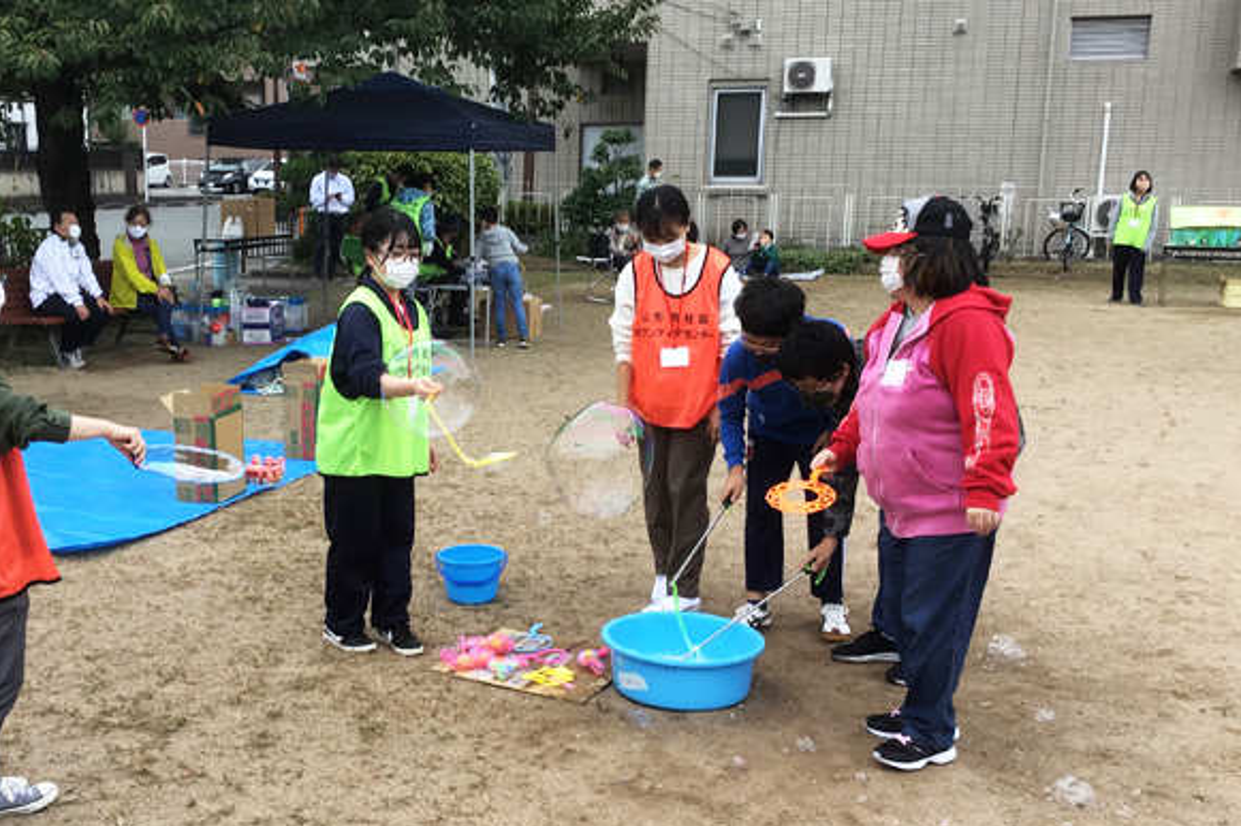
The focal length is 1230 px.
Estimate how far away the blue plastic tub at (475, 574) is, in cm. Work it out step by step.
Endpoints: (434, 559), (507, 559)
Actual size ≈ 32.0 cm
Size in pixels = 507 - 434 = 73 px
Depth = focal length × actual size / size in pixels = 1230 × 32.0 / 73 = 539.2 cm
